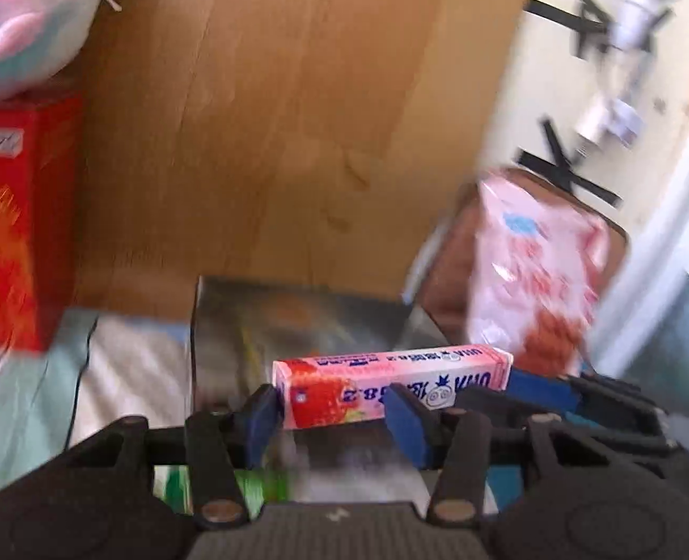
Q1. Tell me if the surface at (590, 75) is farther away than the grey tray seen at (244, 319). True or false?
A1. True.

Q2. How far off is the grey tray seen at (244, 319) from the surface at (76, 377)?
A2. Roughly 14.4 cm.

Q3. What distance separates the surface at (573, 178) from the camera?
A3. Roughly 42.4 cm.

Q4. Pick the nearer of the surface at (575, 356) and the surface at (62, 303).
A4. The surface at (62, 303).

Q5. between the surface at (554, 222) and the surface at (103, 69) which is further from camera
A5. The surface at (554, 222).

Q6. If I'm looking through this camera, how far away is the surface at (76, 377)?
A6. Roughly 24.1 cm.

